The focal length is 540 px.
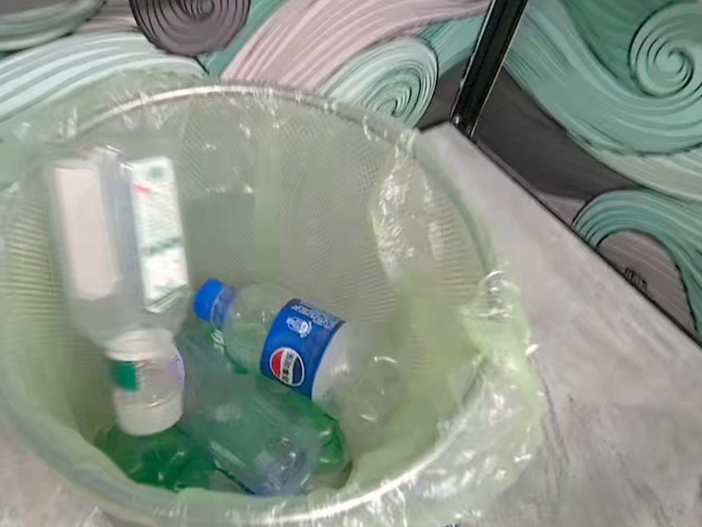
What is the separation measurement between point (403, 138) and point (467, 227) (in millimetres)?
68

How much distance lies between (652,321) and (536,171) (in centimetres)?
26.5

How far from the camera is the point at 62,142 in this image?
28.6cm

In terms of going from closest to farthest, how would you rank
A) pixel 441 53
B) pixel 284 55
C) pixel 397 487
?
pixel 397 487 < pixel 284 55 < pixel 441 53

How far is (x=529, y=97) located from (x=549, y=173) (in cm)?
10.4

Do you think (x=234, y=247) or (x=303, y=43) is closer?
(x=234, y=247)

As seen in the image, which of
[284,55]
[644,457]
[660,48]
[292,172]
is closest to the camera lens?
[292,172]

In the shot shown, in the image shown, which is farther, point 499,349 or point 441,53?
point 441,53

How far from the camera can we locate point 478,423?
228mm

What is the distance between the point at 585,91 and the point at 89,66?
1.985 ft

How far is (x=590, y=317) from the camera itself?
67.7 centimetres

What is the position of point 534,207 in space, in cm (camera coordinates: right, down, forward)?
(23.5, -6.6, 77.7)

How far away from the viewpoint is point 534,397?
0.25m

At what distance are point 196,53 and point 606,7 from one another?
486 millimetres

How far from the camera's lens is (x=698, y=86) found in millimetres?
672

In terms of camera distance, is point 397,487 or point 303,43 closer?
point 397,487

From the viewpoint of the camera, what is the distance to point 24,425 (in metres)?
0.19

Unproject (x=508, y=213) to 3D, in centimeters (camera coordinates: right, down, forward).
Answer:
(19.9, -5.8, 76.4)

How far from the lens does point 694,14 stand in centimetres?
65.4

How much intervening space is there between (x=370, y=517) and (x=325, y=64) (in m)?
0.57

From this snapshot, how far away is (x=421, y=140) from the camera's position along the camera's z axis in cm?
34.3

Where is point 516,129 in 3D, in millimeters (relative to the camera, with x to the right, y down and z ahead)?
(233, -180, 862)

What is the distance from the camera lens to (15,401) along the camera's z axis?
0.646 feet
